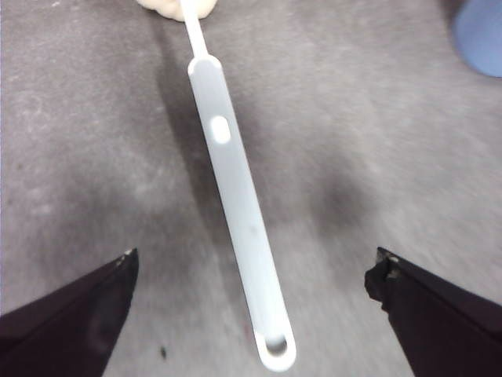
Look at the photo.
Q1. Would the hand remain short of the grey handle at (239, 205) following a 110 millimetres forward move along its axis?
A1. No

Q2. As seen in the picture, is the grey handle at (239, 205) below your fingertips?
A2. No

